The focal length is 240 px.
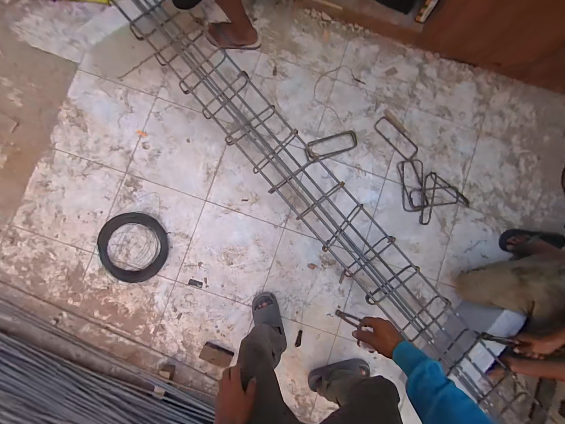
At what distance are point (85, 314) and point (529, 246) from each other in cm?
210.3

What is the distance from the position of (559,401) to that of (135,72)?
8.434 feet

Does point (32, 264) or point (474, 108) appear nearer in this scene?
point (32, 264)

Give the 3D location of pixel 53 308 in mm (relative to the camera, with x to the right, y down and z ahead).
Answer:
(-1037, 437, 1094)

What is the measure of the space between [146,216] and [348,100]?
1.149 m

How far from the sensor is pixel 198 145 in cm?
117.9

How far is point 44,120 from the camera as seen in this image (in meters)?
1.140

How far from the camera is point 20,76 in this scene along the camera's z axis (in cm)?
116.7

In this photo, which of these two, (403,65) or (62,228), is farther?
(403,65)

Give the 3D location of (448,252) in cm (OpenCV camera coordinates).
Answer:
(84.2, 20.7, 122.3)

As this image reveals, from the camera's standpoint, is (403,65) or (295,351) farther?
(403,65)

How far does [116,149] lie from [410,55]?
156.8 centimetres

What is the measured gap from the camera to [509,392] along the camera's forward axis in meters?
1.160

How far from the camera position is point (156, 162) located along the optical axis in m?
1.159

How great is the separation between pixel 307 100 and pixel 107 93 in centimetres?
97.2

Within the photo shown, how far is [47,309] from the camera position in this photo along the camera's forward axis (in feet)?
3.559

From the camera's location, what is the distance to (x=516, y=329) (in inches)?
38.76

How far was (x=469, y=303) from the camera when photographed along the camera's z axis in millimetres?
1125

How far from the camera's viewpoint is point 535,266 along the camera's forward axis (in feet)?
3.160

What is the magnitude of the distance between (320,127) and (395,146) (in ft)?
1.309

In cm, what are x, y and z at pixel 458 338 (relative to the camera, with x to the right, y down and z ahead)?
(72.4, 52.2, 99.7)
